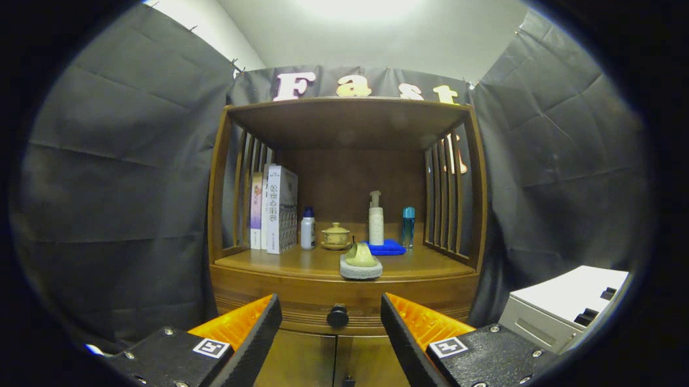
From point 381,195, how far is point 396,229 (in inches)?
5.39

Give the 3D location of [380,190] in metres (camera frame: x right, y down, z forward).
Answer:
(0.121, -0.012, 0.709)

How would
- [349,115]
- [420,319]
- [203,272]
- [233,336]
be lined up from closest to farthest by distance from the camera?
[233,336] → [420,319] → [349,115] → [203,272]

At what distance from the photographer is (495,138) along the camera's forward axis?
1.082 meters

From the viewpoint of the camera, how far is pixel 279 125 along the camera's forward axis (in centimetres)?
51.1

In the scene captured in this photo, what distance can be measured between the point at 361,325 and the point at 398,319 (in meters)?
0.299

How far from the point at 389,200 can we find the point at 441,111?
383 millimetres

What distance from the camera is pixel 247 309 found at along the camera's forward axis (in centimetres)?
10.9

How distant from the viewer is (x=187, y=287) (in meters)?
0.707

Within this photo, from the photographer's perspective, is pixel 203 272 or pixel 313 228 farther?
pixel 203 272

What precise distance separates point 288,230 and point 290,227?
0.060 feet

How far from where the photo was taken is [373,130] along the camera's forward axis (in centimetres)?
55.4

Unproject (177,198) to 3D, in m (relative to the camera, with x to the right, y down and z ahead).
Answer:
(-0.755, 0.012, 0.761)

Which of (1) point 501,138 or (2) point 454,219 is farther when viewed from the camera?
(1) point 501,138

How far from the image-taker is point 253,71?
126.7 cm

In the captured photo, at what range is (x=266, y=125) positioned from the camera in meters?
0.505

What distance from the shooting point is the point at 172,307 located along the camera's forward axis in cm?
59.4
